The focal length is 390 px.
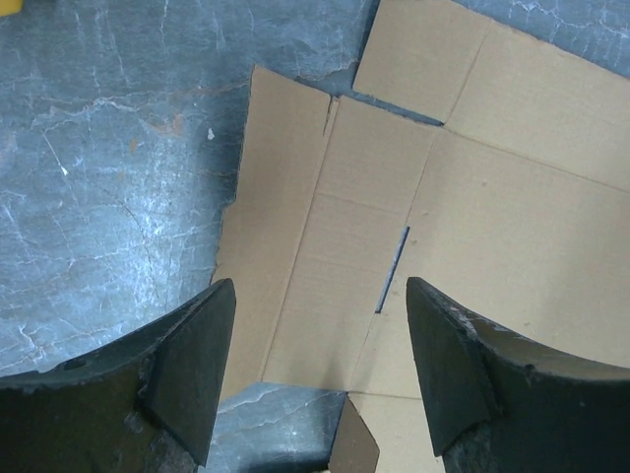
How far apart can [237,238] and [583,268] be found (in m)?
0.243

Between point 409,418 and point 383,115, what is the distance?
0.699 ft

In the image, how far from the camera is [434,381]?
110 mm

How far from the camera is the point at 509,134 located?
0.230 metres

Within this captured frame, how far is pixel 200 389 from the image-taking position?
10.7cm

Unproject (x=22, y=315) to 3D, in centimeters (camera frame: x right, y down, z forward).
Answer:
(-15.9, 4.2, 20.2)

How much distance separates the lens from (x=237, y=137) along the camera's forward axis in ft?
0.651

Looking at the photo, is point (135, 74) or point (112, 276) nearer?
point (135, 74)

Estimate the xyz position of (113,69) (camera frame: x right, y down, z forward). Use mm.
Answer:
(-97, -78, 178)

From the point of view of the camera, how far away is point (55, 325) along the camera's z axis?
0.207 meters

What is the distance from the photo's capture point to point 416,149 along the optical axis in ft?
0.723

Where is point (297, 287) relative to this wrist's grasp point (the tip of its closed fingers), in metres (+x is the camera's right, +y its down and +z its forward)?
(-0.012, 0.011, 0.081)

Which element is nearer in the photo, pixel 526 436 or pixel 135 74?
pixel 526 436

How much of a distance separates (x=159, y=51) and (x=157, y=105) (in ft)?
0.081

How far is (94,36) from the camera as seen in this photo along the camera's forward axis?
0.172m

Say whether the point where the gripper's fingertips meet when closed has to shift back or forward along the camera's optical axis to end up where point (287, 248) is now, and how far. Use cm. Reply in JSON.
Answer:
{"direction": "forward", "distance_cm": 7.3}

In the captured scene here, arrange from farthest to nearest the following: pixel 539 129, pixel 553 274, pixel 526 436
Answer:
1. pixel 553 274
2. pixel 539 129
3. pixel 526 436

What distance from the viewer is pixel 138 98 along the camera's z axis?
0.183 m

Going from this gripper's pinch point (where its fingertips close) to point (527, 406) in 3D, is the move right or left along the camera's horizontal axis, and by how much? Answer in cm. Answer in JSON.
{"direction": "right", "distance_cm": 3.5}

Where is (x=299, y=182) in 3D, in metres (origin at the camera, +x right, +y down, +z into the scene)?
(-0.012, -0.029, 0.212)

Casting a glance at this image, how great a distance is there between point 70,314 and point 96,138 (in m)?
0.097

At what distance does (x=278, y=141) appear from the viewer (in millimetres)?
203

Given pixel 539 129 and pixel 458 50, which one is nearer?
pixel 458 50

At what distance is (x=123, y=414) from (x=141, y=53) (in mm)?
169

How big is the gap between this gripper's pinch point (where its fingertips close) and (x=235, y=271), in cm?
8.4

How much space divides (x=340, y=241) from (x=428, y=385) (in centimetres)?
12.1

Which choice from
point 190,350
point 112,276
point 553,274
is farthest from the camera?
point 553,274
